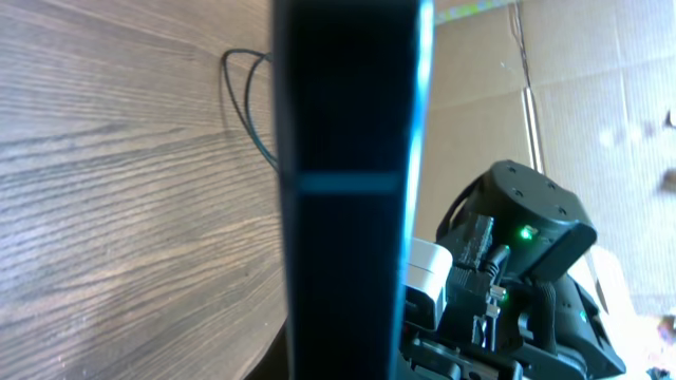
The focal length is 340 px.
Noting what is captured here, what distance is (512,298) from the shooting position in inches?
8.94

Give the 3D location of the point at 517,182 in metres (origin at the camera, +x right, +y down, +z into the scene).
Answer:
(0.111, -0.006, 0.213)

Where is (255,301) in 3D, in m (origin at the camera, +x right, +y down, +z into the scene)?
(-0.108, 0.142, 0.441)

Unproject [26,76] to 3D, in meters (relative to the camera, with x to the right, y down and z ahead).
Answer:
(-0.223, -0.082, 0.243)

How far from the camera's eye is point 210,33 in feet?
1.43

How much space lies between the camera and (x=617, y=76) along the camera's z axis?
2.602 feet

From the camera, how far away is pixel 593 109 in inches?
32.18

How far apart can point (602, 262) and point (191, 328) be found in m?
0.96

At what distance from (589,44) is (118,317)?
40.75 inches

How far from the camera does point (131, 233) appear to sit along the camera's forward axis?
11.75 inches

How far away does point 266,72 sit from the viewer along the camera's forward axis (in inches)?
21.75

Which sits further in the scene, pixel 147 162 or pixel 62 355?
pixel 147 162

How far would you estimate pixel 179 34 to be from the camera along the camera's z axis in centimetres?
38.6

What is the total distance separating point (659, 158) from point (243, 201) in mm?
937

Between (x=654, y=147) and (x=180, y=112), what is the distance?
99.6cm

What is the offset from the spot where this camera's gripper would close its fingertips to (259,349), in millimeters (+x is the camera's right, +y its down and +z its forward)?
(-100, 168, 338)

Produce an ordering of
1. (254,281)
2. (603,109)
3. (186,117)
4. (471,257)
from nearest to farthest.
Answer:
(471,257) < (186,117) < (254,281) < (603,109)

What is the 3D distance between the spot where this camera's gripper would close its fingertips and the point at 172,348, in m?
0.04

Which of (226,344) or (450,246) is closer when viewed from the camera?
(450,246)

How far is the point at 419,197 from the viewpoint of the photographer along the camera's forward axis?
0.98 m

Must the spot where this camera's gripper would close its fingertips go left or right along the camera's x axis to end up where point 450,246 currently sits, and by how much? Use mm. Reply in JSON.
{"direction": "right", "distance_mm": 51}

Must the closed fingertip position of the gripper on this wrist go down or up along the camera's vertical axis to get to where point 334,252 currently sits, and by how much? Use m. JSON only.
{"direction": "up", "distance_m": 0.024}

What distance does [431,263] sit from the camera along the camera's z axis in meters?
0.14

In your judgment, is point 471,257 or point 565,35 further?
point 565,35

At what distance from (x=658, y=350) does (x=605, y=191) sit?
42.1cm

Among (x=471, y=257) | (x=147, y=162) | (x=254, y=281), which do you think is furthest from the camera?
(x=254, y=281)

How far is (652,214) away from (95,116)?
1090 millimetres
